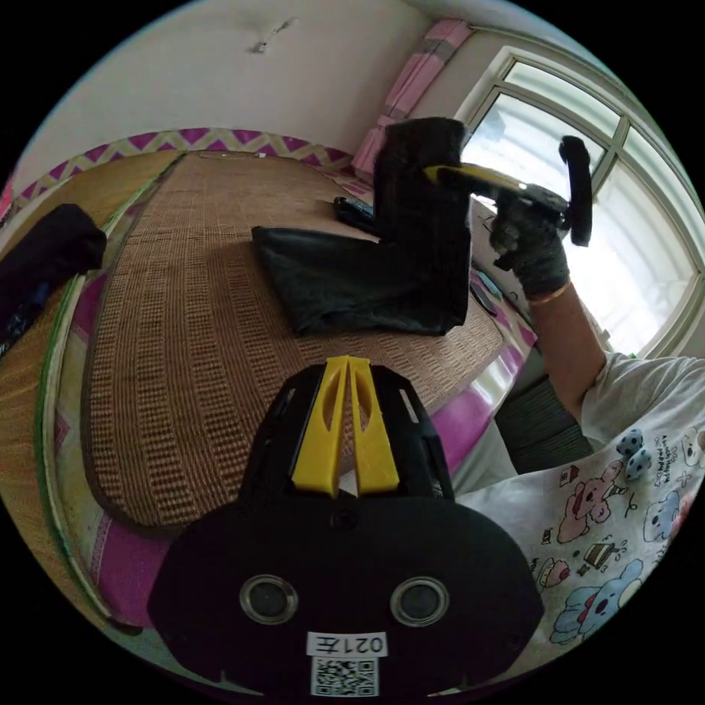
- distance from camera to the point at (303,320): 0.290 m
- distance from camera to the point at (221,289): 0.289 m
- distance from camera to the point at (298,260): 0.357 m
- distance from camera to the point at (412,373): 0.352 m
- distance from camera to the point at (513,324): 0.825 m
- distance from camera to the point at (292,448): 0.070 m
